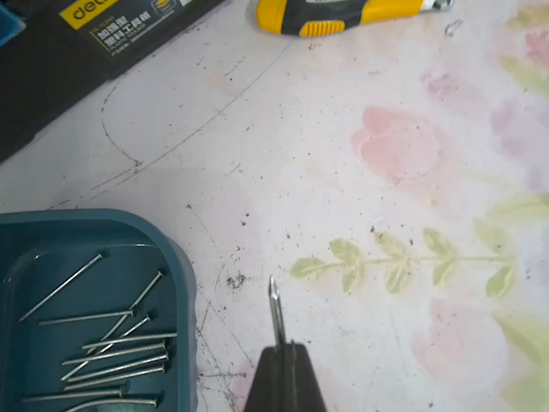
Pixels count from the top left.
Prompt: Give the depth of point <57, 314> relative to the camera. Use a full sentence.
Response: The distance between the lens and point <57, 314> is 25.3cm.

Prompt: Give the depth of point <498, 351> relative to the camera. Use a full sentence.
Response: The distance between the lens and point <498, 351> is 24.0cm.

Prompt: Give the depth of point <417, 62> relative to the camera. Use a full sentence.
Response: The distance between the lens and point <417, 62> is 26.0cm.

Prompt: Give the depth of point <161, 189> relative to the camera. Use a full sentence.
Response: The distance between the lens and point <161, 189> is 26.1cm.

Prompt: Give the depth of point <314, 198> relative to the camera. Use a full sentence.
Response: The distance between the lens and point <314, 198> is 25.5cm.

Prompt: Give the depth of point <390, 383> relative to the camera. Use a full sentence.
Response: The distance between the lens and point <390, 383> is 24.2cm.

